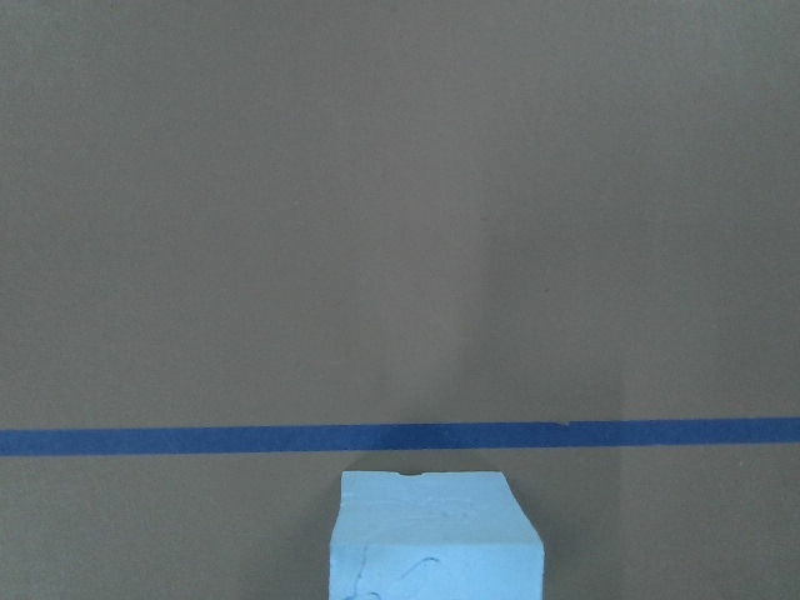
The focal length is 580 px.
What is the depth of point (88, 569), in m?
0.220
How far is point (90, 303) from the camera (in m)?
0.213
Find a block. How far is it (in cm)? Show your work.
Pixel: (429, 536)
Opposite edges: (333, 535), (538, 535)
Apparent size = 538 − 333 = 205 px
Real size ≈ 5.9 cm
Distance from the camera = focal length × real size ÷ apparent size = 580 × 5.9 ÷ 205 = 16.7 cm
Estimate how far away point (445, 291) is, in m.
0.216
